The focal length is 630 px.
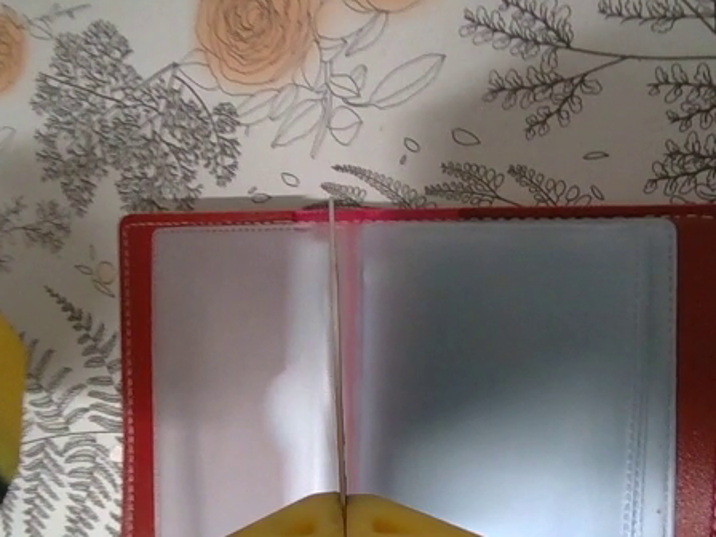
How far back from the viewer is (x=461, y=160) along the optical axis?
0.149 metres

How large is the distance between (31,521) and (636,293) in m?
0.210

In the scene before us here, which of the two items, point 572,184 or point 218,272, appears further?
point 218,272

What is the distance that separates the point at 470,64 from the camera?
0.148 meters

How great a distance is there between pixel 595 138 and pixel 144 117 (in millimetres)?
127

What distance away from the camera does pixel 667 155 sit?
0.132 metres

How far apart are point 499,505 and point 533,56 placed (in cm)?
10.3

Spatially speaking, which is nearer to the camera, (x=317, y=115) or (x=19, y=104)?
(x=317, y=115)

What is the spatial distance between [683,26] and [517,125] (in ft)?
0.123

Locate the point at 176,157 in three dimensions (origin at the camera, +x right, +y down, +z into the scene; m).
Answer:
(-0.053, -0.033, 0.183)

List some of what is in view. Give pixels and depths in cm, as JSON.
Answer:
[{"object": "thin credit card", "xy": [334, 350], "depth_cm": 16.0}]

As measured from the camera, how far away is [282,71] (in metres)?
0.168

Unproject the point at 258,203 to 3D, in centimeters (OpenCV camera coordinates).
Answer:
(-2.8, -1.8, 17.2)

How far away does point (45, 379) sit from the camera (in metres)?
0.208

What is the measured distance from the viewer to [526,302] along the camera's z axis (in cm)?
14.2

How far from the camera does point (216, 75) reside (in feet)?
0.578

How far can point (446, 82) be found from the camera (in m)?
0.150

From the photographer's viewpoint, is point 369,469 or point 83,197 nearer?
point 369,469
